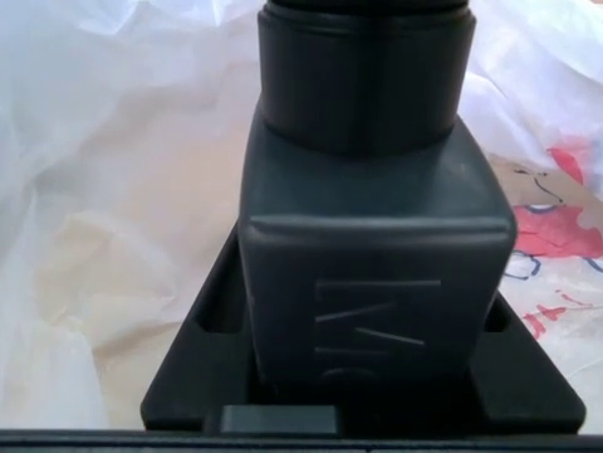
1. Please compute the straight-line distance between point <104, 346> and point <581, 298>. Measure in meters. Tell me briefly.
Looks like 0.184 m.
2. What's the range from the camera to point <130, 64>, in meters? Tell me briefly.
About 0.143 m from the camera.
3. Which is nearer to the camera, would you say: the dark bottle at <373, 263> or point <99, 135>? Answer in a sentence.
The dark bottle at <373, 263> is closest.
